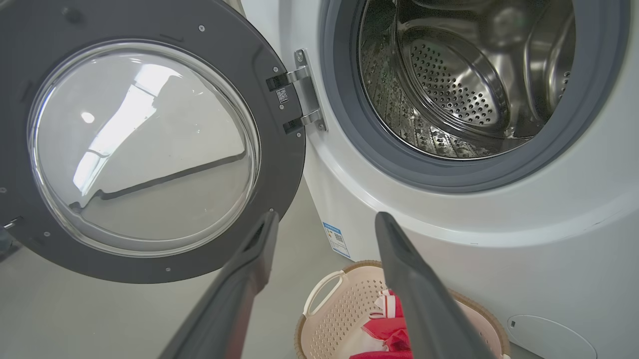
How far into the scene is the clothes at column 387, row 327, counting from the camera? Roughly is fine. 363 mm
How far from the basket at column 340, row 309 is the clothes at column 387, row 327? Roughly is fine. 104 mm
the depth at the basket at column 340, row 309? Roughly is fine. 443 mm
Judging by depth only, is the point at column 359, row 337 nearer to the viewer than the point at column 580, row 159? no
What distance separates the point at column 359, row 337 from the point at column 582, row 220? Roughly is fine. 376 mm
